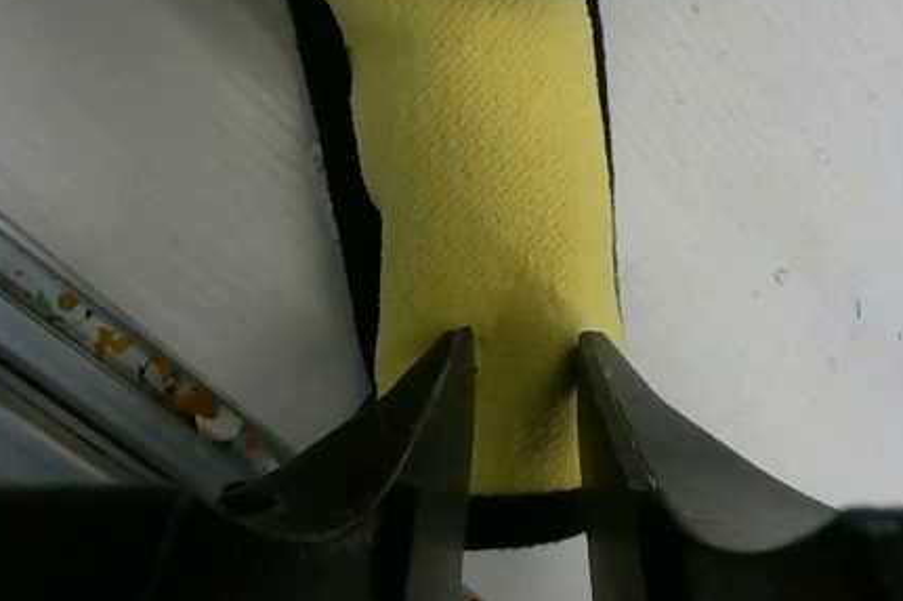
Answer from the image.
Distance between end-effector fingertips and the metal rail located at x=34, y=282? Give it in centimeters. ~9.5 cm
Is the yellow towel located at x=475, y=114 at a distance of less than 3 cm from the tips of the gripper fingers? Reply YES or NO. NO
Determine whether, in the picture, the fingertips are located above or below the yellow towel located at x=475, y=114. below
